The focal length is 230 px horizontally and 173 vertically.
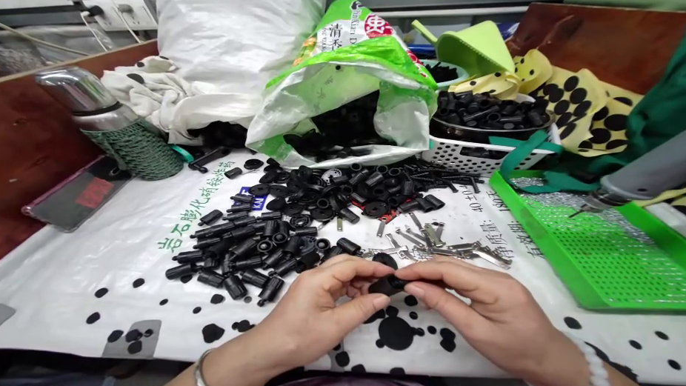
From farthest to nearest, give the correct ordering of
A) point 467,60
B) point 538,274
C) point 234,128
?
1. point 467,60
2. point 234,128
3. point 538,274

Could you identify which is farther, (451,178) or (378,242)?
(451,178)

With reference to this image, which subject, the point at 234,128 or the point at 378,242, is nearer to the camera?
the point at 378,242

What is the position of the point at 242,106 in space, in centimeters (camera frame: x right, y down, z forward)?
(-17.5, -20.0, 38.0)

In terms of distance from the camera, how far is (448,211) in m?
0.366

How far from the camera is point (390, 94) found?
0.310 m

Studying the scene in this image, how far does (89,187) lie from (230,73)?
34.8 centimetres

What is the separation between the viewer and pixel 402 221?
1.158 feet

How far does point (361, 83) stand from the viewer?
33.1 centimetres

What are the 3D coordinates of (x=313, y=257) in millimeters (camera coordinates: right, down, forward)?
(-37, 103, 284)

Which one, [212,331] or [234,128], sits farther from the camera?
[234,128]

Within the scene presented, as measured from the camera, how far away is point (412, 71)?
28.6 cm

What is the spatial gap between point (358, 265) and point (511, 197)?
284 millimetres

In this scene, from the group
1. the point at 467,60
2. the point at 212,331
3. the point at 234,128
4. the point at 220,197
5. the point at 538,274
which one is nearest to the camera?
the point at 212,331

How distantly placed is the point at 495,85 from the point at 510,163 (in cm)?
30.0

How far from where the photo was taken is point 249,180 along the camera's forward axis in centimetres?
43.0

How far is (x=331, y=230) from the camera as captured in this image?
0.340 m

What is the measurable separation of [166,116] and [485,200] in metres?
0.565

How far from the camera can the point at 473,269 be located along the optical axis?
18.1 cm

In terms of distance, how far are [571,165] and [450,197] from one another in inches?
7.97

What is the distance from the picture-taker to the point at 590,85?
38.1 cm

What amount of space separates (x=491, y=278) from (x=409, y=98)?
0.296 meters

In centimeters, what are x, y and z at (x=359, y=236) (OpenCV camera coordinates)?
(2.3, 8.0, 32.9)
